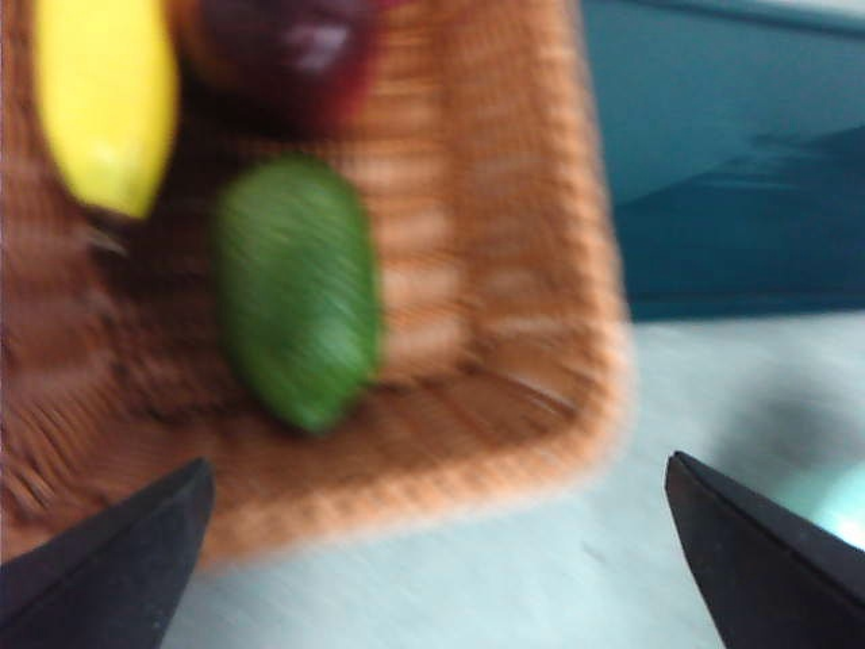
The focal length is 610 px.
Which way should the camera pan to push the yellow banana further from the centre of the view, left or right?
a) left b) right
b

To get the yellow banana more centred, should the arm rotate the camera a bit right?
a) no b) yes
a

